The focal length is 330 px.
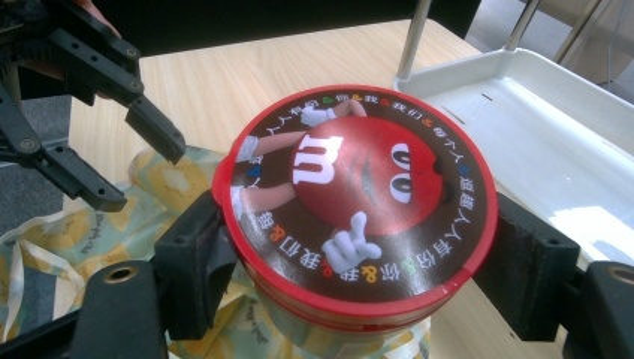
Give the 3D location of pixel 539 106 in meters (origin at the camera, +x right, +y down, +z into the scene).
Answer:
(0.254, -0.083, 0.369)

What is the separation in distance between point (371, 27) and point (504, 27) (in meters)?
1.990

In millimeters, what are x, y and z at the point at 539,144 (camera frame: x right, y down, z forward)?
(224, -35, 325)

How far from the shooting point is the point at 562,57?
141.8cm

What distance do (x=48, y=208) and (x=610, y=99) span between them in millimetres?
1368

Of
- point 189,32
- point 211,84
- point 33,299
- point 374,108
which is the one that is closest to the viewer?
point 374,108

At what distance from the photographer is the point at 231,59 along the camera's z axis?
1.561 feet

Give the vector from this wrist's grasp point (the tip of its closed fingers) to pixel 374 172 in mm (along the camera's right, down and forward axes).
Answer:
(5, -8, -34)

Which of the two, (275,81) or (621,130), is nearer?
(621,130)

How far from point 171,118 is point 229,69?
12.3cm

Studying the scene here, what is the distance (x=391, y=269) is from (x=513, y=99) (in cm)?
39.2

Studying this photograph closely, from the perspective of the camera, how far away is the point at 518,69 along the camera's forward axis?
0.391 meters

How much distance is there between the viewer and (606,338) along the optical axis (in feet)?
0.171

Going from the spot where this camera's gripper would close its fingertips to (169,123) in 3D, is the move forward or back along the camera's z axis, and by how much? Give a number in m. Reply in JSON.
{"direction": "forward", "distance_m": 0.088}

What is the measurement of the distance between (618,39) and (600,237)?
1534mm

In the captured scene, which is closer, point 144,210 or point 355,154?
point 355,154

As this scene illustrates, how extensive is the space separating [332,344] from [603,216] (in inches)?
12.00

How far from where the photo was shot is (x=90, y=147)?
1.120 ft

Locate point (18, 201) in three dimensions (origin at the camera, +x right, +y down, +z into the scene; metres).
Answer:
(-0.964, 0.071, 1.046)

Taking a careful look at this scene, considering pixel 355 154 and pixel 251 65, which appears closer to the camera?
pixel 355 154

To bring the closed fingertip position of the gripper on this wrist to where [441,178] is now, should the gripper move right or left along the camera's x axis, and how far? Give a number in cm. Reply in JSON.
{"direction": "right", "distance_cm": 2.2}

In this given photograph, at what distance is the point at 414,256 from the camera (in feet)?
0.220

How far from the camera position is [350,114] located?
0.293 feet

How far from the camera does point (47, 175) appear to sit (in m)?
0.157

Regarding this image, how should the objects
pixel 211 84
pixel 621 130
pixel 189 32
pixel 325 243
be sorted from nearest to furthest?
pixel 325 243, pixel 621 130, pixel 211 84, pixel 189 32

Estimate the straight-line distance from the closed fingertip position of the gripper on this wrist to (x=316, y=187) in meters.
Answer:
0.038

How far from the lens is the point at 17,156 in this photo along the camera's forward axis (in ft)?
0.486
